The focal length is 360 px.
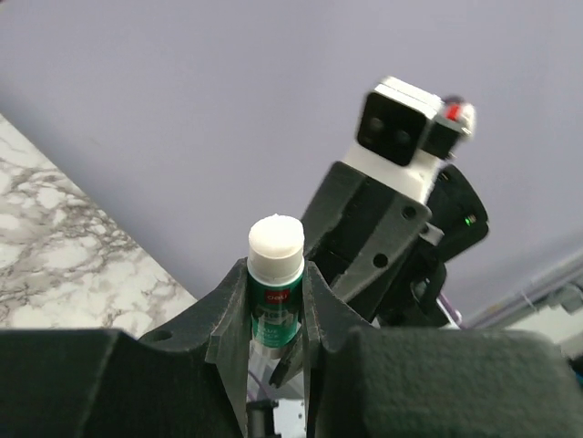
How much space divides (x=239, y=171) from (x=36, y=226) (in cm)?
34.8

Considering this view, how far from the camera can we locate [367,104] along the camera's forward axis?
0.706 feet

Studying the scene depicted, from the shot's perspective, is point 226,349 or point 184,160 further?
point 184,160

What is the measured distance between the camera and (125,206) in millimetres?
738

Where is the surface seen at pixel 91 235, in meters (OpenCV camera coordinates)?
(-0.373, 0.023, 0.650)

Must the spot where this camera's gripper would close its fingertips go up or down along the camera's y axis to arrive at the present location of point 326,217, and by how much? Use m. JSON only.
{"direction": "up", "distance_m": 0.022}

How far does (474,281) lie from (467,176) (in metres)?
0.22

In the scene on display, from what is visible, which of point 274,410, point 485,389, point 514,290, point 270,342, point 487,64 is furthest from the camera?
point 514,290

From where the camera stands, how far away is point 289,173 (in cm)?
67.0

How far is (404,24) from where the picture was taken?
55.1 centimetres

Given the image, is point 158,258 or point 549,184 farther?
point 158,258

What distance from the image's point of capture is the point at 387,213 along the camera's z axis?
20.2 centimetres

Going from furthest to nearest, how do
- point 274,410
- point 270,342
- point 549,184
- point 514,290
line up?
point 514,290 > point 549,184 > point 274,410 > point 270,342

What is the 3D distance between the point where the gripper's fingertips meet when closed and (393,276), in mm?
84

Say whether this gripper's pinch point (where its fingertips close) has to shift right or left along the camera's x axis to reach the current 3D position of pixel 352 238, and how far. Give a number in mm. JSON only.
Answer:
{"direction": "right", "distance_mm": 42}

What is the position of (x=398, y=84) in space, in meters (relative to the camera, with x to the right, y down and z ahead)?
(0.063, -0.084, 0.215)

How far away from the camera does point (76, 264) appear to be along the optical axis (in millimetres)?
591

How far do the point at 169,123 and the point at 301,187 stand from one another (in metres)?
0.27

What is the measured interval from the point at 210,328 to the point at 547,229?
74.4 centimetres

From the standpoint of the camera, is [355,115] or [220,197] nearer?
[355,115]

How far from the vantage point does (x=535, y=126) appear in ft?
1.91

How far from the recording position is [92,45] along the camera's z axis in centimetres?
63.0

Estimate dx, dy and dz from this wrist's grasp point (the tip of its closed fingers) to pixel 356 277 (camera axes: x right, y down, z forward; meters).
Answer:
(0.039, 0.010, 0.039)

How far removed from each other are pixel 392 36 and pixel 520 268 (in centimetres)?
49.2

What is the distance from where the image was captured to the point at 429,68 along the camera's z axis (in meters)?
0.57

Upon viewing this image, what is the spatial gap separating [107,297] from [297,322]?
562mm

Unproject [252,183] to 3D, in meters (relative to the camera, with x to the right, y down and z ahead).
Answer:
(-0.080, -0.076, 0.687)
